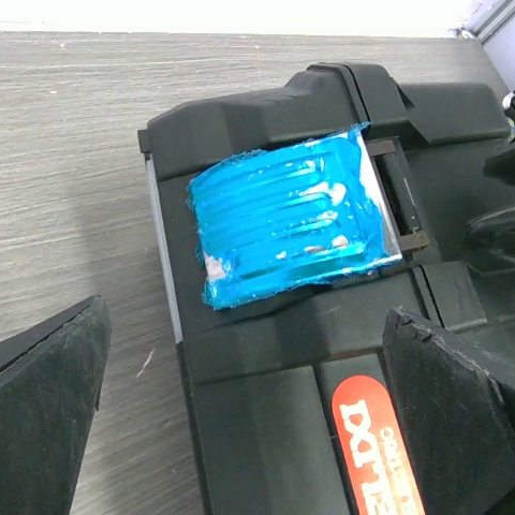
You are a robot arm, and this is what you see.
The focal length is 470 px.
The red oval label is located 9.4 cm from the end effector's fingertips.
